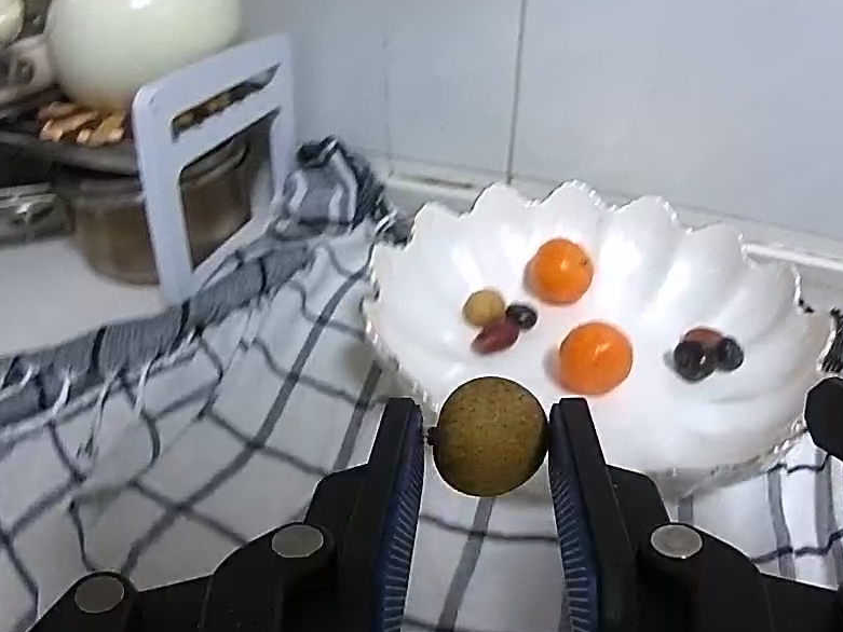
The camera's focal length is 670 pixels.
**Question:** In standard image coordinates, is the x value of the orange near (x=597, y=359) less than half the image width? Answer in JSON.
**Answer:** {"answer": "no"}

**Question:** Hit the cream pot near (x=147, y=3) from its right side, as seen in the image: would it move toward the picture's middle? Answer in JSON.
**Answer:** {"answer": "no"}

**Question:** After a quarter turn to the right, which edge would the cream pot near (x=147, y=3) be closer to, the top or bottom? Answer in JSON.
**Answer:** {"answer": "top"}

